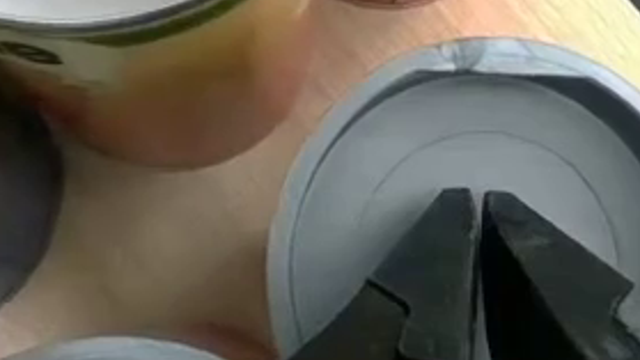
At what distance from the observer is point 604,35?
0.199 meters

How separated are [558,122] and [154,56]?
6.0cm

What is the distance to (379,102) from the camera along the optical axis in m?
0.114

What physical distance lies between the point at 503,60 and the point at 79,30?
0.193 feet

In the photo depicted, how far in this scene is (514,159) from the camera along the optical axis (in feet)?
0.368

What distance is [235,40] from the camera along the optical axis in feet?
0.362

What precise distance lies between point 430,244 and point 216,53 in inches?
1.77

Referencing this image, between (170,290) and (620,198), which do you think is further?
(170,290)

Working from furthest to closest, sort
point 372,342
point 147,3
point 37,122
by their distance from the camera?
point 37,122
point 147,3
point 372,342

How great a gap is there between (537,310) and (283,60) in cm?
8.0

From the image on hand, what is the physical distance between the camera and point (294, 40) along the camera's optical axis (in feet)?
0.462

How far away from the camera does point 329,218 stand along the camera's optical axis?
0.112 metres

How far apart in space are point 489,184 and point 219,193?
0.088 m

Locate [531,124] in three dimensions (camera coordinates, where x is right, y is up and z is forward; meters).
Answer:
(0.033, 0.008, 0.113)

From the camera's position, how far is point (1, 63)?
107 millimetres

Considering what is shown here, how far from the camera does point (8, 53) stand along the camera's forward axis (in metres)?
0.101

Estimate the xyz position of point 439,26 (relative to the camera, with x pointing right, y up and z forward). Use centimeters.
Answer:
(3.2, 4.1, 19.6)

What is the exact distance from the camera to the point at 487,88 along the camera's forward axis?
0.114 metres

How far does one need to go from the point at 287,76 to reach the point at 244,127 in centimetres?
1.5

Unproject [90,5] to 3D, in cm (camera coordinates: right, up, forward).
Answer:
(-2.7, 2.1, 9.0)

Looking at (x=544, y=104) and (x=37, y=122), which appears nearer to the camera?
(x=544, y=104)

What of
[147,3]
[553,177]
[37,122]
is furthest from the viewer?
[37,122]

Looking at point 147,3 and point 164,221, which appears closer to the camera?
point 147,3
